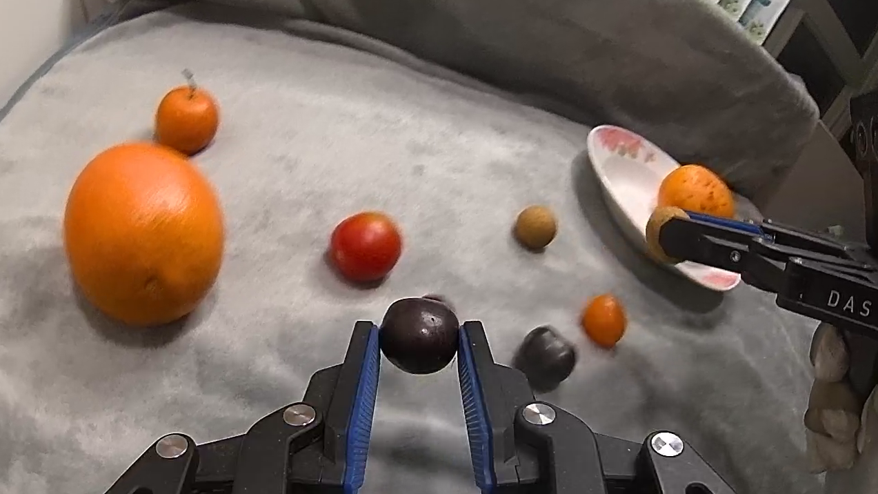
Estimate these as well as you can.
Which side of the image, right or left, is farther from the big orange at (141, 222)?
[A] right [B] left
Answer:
[A]
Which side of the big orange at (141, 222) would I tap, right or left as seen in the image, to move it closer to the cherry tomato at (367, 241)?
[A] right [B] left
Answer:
[B]
